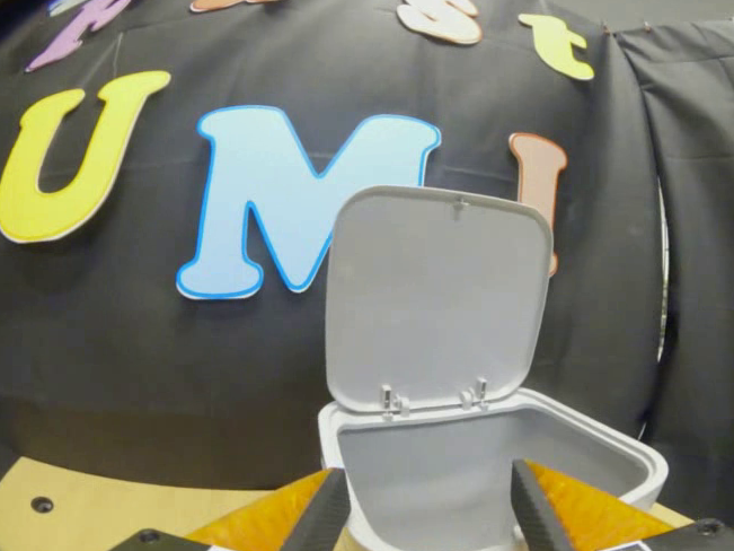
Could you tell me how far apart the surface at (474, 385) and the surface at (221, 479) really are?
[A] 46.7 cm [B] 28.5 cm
A
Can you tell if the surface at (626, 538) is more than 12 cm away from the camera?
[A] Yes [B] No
B
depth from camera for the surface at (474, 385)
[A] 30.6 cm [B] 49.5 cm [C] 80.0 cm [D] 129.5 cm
A
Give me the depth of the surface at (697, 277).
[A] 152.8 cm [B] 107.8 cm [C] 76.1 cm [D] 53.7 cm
D
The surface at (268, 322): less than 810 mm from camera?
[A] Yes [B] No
A
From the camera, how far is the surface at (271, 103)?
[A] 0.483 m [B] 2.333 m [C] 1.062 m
A
